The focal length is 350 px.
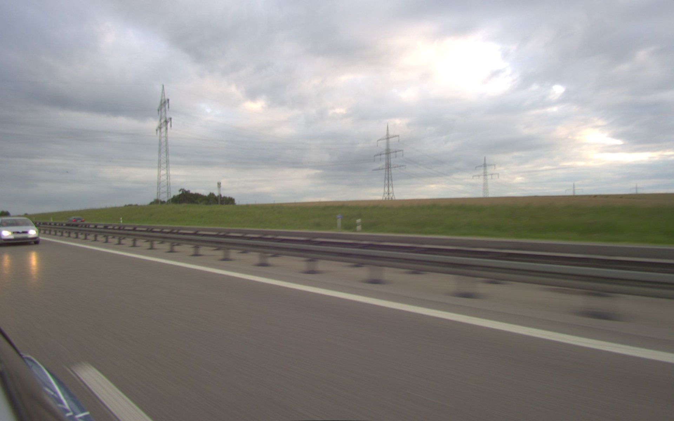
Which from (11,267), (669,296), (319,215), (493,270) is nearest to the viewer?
(669,296)

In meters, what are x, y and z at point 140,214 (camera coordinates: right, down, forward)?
(-39.89, 1.00, 73.05)

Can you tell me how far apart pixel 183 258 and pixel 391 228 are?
59.0 feet

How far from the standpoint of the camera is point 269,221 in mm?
39871

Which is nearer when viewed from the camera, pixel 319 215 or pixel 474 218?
pixel 474 218

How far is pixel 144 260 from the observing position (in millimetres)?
11307

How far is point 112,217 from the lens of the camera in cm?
7823

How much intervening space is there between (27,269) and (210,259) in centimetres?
483

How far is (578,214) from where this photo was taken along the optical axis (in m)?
24.2

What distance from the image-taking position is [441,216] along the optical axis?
1170 inches

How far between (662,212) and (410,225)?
15.9 meters

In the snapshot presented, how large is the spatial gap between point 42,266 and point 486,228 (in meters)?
23.2

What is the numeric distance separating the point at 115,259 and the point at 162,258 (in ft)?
5.35

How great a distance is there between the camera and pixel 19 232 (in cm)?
2009

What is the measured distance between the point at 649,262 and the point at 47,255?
1808 centimetres

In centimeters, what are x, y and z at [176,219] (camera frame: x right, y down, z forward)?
(-2458, 159, 5552)

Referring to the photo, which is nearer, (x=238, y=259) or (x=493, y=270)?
(x=493, y=270)

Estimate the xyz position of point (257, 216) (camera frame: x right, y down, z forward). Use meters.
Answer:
(-9.26, 0.82, 43.53)

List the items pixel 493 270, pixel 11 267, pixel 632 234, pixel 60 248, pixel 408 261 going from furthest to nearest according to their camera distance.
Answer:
pixel 632 234 → pixel 60 248 → pixel 11 267 → pixel 408 261 → pixel 493 270

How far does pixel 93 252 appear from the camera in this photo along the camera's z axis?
14.1 meters

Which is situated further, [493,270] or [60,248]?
[60,248]

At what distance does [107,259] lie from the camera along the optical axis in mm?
11933

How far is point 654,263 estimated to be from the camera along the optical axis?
21.7 ft
